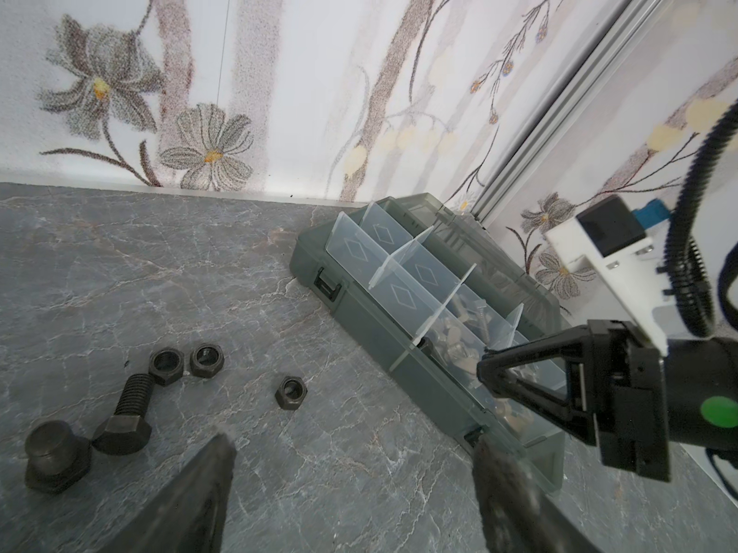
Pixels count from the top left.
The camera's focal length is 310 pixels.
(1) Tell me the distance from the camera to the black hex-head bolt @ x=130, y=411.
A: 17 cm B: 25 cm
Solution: A
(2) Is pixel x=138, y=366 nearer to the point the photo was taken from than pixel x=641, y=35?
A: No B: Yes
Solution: B
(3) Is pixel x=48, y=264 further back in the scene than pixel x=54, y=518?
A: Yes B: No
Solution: A
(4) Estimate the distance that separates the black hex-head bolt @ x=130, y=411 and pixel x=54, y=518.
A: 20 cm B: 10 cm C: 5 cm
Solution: C
